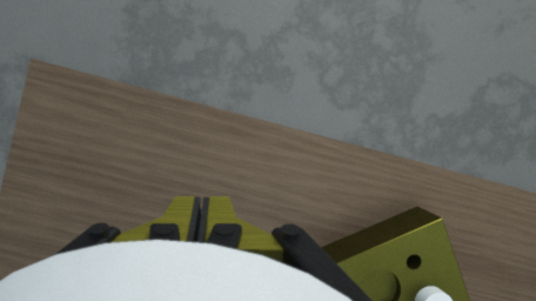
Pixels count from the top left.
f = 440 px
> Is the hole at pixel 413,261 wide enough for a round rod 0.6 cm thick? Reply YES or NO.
YES
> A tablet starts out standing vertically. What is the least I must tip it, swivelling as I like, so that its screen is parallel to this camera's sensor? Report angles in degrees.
78
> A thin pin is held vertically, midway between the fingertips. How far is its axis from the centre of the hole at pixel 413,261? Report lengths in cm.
13.1
